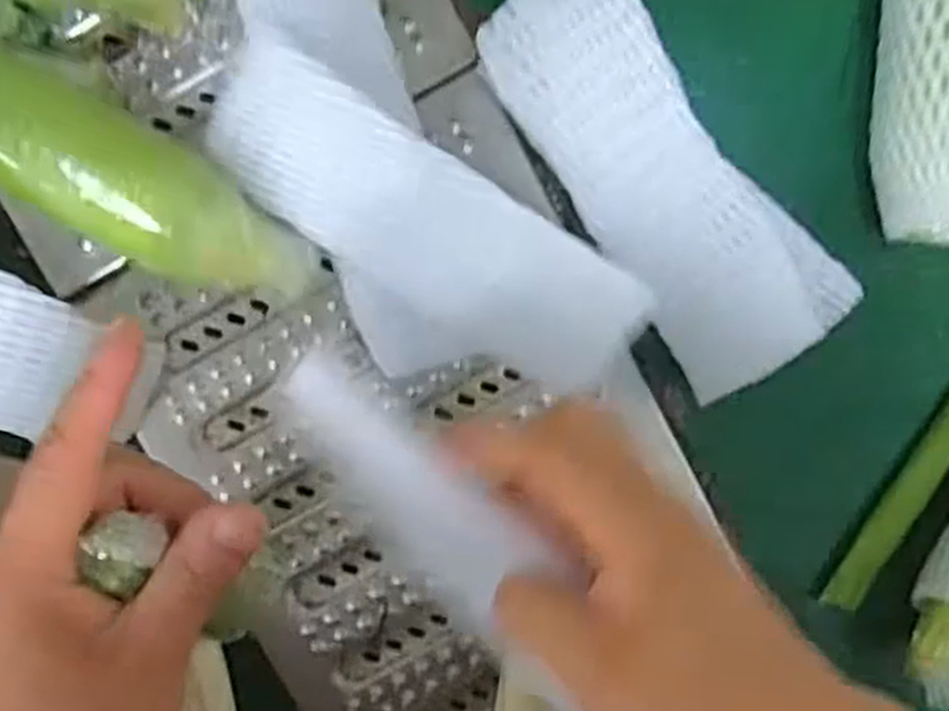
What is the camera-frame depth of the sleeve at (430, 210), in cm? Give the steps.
Opposite edges: (211, 120), (599, 384)
Real size parallel to the image plane ≈ 21.1 cm
Size in pixels = √((599 - 211)² + (384 - 120)²) = 469 px
Focal length ≈ 990 px
Distance from the camera = focal length · real size / size in pixels = 990 · 21.1 / 469 = 44.5 cm
